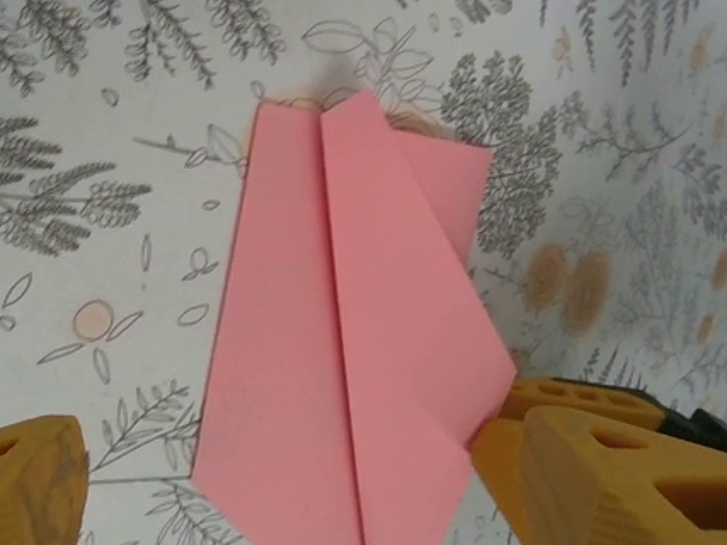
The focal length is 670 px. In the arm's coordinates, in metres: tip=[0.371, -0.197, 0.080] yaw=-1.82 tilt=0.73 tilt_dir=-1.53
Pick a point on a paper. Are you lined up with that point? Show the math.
Paper: at (348, 349)
Going straight down, the gripper lands at: (93, 299)
Offset right in the picture ≈ 0.074 m
Offset up in the picture ≈ -0.036 m
Picture right, in the arm's axes = (cos(yaw), sin(yaw)) = (cos(-1.82), sin(-1.82)) = (-0.247, -0.969)
Picture up, in the arm's axes = (-sin(yaw), cos(yaw)) = (0.969, -0.247)
Move = offset right · picture right + offset up · picture up = 0.074 · (-0.247, -0.969) + (-0.036) · (0.969, -0.247) = (-0.053, -0.063) m
Target = tip + move = (0.371, -0.197) + (-0.053, -0.063) = (0.318, -0.260) m
Distance to move = √((-0.053)² + (-0.063)²) = 0.082 m
Lined up (within 0.02 m)? 0.082 ≥ 0.02, so no
